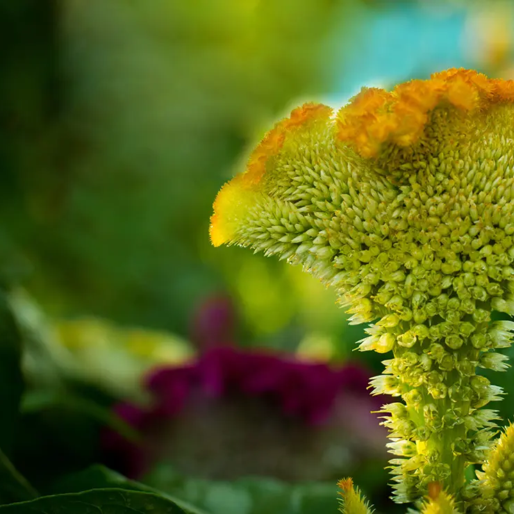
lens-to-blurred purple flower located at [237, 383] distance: 13.0 inches
